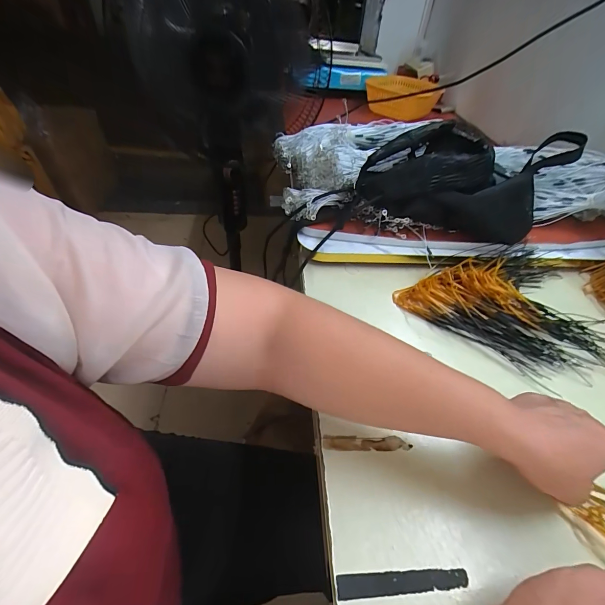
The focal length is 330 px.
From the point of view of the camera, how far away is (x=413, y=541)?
27.4 centimetres

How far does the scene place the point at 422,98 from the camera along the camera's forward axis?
943 millimetres

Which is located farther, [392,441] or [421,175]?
[421,175]

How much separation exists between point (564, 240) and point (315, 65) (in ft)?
3.021

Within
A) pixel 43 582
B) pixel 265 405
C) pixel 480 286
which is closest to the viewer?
pixel 43 582

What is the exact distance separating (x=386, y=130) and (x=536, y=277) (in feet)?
1.225

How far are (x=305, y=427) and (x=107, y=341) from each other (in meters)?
0.584

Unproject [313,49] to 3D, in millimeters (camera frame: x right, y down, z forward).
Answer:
(34, -785, 1022)

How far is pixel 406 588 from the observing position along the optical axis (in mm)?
252

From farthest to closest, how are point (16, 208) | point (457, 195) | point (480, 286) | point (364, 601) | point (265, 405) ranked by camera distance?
1. point (265, 405)
2. point (457, 195)
3. point (480, 286)
4. point (364, 601)
5. point (16, 208)

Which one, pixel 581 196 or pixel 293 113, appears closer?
pixel 581 196

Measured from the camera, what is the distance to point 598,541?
0.919 feet

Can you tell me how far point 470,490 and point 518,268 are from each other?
369mm

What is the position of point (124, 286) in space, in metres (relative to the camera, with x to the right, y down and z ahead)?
(-0.103, -0.009, 0.190)

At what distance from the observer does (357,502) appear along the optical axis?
29.1cm

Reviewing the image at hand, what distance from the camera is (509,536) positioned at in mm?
283

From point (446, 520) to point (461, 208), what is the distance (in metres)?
0.415

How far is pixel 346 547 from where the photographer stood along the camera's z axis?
10.51 inches

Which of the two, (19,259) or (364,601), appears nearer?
(19,259)

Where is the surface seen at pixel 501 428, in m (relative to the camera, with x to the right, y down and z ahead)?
(0.151, 0.096, 0.250)

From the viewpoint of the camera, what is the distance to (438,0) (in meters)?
1.256

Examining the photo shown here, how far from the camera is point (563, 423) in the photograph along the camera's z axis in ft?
0.866
